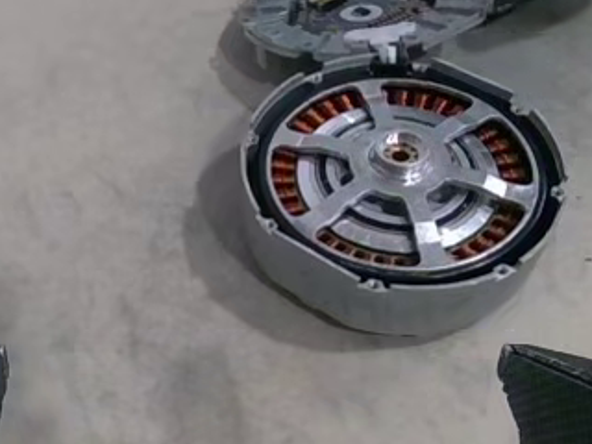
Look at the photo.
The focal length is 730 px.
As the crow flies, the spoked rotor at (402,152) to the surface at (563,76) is 9 centimetres.
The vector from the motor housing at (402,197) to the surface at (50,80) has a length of 15 centimetres.
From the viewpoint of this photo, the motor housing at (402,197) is 21 centimetres away.
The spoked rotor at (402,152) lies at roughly 22 centimetres from the camera.
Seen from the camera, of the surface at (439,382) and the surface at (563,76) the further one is the surface at (563,76).
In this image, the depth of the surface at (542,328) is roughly 21 centimetres.
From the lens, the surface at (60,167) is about 25 centimetres away.
